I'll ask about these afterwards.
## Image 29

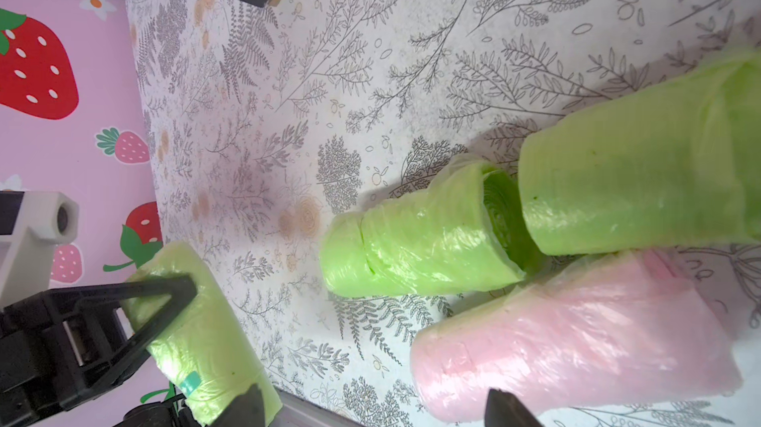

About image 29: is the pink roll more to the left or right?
right
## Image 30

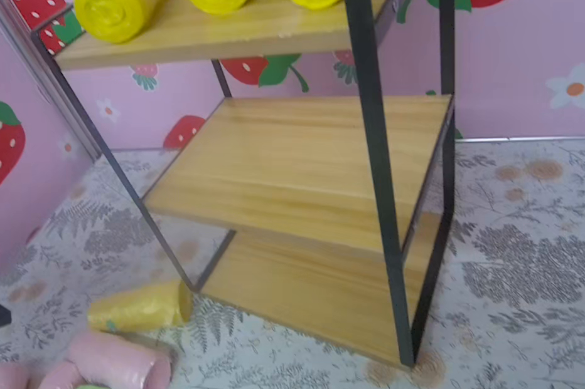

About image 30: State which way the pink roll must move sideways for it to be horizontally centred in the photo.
right
